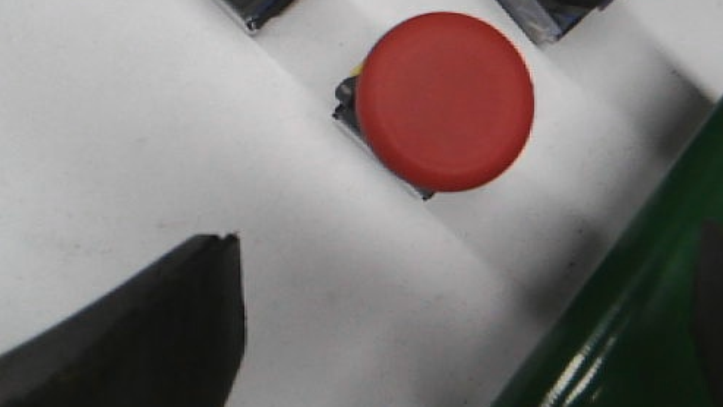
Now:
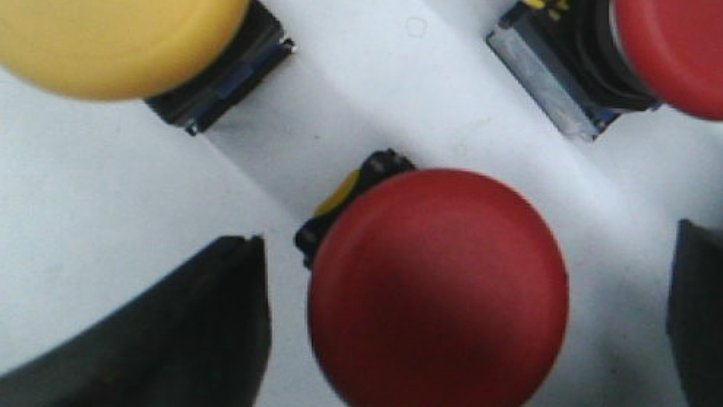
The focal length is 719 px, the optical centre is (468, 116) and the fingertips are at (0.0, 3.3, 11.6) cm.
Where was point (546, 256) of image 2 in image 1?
[518, 71]
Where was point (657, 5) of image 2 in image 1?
out of view
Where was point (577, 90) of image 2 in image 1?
out of view
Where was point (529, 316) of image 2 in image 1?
[505, 111]
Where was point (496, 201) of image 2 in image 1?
[483, 31]
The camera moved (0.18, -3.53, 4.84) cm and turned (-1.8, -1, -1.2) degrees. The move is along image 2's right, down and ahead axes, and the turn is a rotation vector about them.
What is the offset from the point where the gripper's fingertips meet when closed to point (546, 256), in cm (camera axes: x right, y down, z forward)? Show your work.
Same point in image 1: (518, 71)
Lens distortion: small
With the camera's turn undone = (518, 71) rotated by (1.8, 1, 1.2) degrees = (532, 49)
Shift in y = 49 - 256 = -207 px
Pixels from centre = 49 - 116 = -67 px
Depth = (focal length * move down - pixels from centre * move ahead) / shift = (719 * (-3.53) - (-67) * 4.84) / (-207) = (-2538.07 - (-324.28)) / (-207) = -2213.79 / (-207) = 10.7 cm
Right of the camera = (x - centre x) * depth / focal length = (546 - 468) * 10.7 / 719 = 1.2 cm
Down from the camera = (y - centre y) * depth / focal length = (256 - 116) * 10.7 / 719 = 2.1 cm
From the fingertips = (right, down, depth) - fingertips = (1.2, 2.1, 10.7) - (0.0, 3.3, 11.6) = (1.2, -1.2, -0.9) cm
Between the fingers? maybe
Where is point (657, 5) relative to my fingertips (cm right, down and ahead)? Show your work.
Same point in image 1: out of view, so can't triangulate
Estimated depth: about 11.2 cm
Right of the camera = (x - centre x) * depth / focal length = (657 - 468) * 11.2 / 719 = 2.9 cm
Down from the camera = (y - centre y) * depth / focal length = (5 - 116) * 11.2 / 719 = -1.7 cm
From the fingertips = (right, down, depth) - fingertips = (2.9, -1.7, 11.2) - (0.0, 3.3, 11.6) = (2.9, -5.0, -0.4) cm
Between the fingers? no
